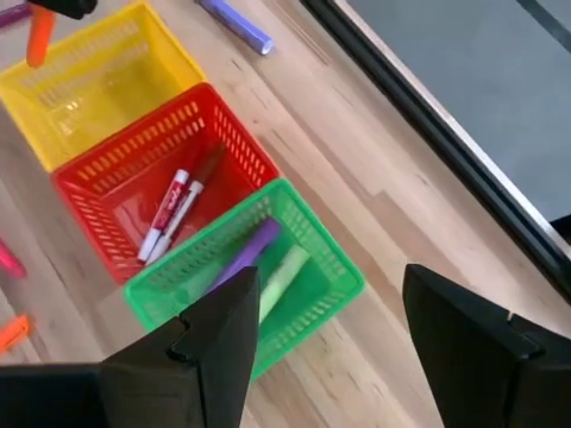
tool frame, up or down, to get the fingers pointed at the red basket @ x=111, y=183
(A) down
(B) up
A
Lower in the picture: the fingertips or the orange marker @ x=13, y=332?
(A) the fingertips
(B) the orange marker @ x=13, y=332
B
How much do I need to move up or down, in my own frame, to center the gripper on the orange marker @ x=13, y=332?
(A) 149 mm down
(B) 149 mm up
A
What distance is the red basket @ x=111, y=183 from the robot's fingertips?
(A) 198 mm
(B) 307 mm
B
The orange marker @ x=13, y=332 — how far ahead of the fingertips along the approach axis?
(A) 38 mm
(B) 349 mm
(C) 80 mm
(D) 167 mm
D
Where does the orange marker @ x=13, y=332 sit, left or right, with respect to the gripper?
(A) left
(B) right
A
